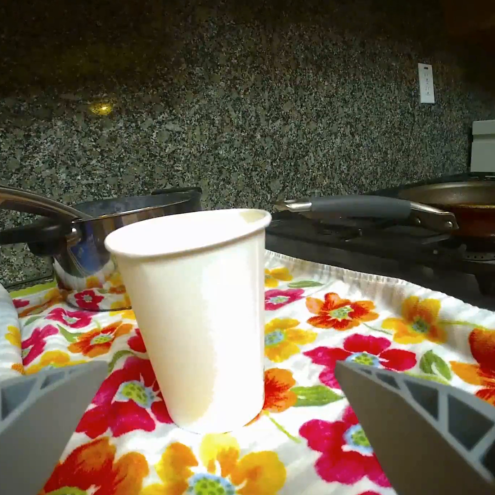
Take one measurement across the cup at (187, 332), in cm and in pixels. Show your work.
Physical size ≈ 12.3 cm
Endpoints: (187, 213), (187, 429)
Size in pixels = 429 - 213 = 216 px
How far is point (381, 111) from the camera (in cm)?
85.2
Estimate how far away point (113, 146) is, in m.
0.58
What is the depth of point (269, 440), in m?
0.17
